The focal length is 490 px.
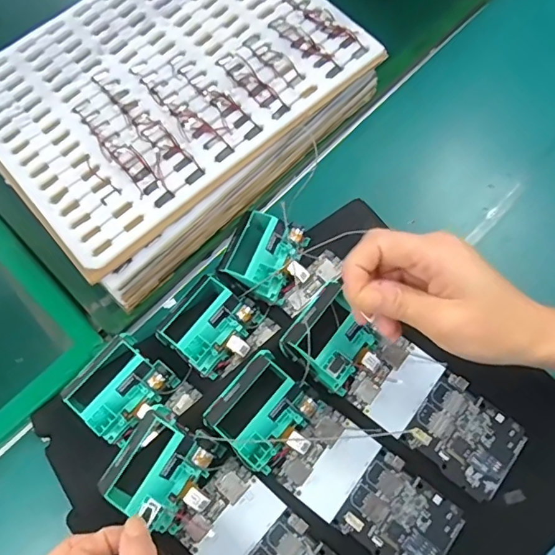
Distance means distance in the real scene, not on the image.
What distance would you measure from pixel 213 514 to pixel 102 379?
14.0 centimetres

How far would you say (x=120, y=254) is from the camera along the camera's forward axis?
0.39 metres

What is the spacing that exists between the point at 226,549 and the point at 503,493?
208 mm

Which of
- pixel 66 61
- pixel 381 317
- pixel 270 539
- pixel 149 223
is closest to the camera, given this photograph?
pixel 381 317

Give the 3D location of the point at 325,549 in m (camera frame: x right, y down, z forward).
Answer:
(0.034, 0.195, 0.354)

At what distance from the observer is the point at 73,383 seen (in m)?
0.38

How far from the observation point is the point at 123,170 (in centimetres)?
40.3

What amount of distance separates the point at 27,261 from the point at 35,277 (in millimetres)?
19

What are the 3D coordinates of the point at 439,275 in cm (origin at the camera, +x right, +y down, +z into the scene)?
(8.9, -0.1, 26.9)

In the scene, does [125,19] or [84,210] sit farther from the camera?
[125,19]

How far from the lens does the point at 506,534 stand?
1.173ft

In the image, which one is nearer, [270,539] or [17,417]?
[270,539]

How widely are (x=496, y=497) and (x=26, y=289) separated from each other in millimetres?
424

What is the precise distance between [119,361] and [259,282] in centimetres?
13.5

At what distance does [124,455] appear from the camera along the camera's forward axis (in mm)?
340

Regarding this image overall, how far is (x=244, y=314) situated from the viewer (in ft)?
1.31

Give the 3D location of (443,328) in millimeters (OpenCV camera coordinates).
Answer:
(92, 28, 273)

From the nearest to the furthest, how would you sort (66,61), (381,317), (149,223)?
1. (381,317)
2. (149,223)
3. (66,61)

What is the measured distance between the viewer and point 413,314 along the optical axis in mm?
279

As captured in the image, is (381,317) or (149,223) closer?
(381,317)

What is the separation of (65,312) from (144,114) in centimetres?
18.5

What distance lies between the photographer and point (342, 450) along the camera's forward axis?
1.222ft

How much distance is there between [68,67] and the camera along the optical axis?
443mm
